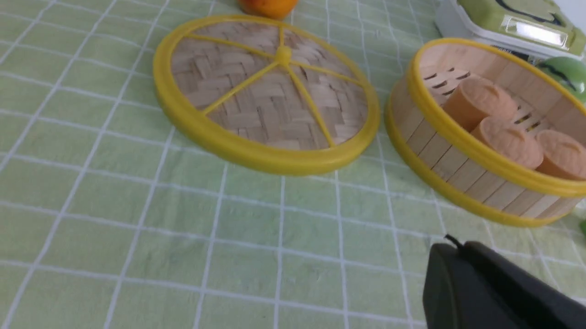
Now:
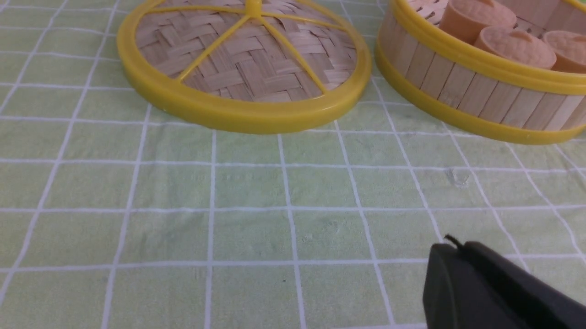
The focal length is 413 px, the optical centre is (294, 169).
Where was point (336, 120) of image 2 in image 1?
[336, 171]
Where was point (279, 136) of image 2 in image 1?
[283, 178]
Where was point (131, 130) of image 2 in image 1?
[153, 150]
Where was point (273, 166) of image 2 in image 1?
[273, 206]
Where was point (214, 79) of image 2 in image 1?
[235, 116]
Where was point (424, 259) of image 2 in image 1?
[388, 319]
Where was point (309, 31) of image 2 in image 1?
[329, 84]
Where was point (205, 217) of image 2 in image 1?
[205, 246]
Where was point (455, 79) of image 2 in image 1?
[449, 156]
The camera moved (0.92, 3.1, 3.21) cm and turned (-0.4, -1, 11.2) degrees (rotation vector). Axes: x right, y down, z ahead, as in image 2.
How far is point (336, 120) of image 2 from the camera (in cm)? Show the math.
Match in image 1: (336, 171)
Lens distortion: small
Without the rotation = (336, 171) rotated by (0.4, 1, -11.2) degrees = (343, 159)
Parallax in y = 159 - 120 = 39 px
Pixels from centre = 159 - 169 = -10 px
Depth = (focal length · move down - pixels from centre · move ahead) / parallax = (413 · 3.1 - (-10) · 3.21) / 39 = (1280.3 - (-32.1)) / 39 = 1312.4 / 39 = 33.7 cm
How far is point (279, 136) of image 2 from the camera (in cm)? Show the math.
Match in image 1: (283, 178)
Lens distortion: small
Without the rotation = (283, 178) rotated by (0.4, 1, -11.2) degrees = (292, 176)
Parallax in y = 176 - 136 = 40 px
Pixels from centre = 176 - 169 = 7 px
Depth = (focal length · move down - pixels from centre · move ahead) / parallax = (413 · 3.1 - 7 · 3.21) / 40 = (1280.3 - 22.47) / 40 = 1257.83 / 40 = 31.4 cm
